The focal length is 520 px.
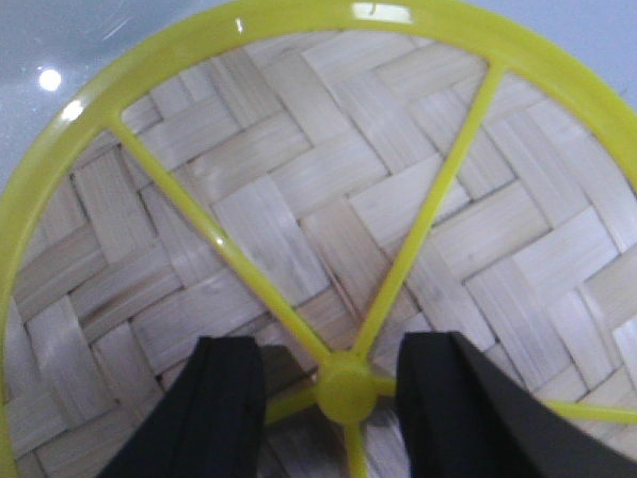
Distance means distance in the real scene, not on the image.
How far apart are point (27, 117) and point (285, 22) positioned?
91 mm

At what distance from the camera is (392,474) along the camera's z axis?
0.433ft

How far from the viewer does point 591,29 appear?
17.4cm

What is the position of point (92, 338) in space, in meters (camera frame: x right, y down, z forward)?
(-0.060, 0.026, 0.141)

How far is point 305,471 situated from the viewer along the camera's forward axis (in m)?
0.132

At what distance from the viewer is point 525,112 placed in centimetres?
14.6

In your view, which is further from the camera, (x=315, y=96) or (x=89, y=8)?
(x=89, y=8)

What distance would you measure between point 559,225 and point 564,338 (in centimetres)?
3.0

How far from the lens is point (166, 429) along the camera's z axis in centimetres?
8.2

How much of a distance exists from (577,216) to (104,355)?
0.132 metres

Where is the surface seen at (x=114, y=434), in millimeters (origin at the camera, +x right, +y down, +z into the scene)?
(-53, 51, 139)

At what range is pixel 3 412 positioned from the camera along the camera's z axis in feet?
0.483

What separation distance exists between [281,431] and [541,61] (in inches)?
4.89

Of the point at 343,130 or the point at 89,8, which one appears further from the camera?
the point at 89,8

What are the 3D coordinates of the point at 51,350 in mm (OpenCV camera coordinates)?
(-72, 30, 144)

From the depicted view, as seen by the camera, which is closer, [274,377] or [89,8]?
[274,377]

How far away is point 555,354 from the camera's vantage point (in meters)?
0.138

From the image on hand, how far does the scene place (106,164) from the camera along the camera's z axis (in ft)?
0.481

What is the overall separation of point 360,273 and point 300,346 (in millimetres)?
23

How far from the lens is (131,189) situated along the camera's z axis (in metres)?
0.143
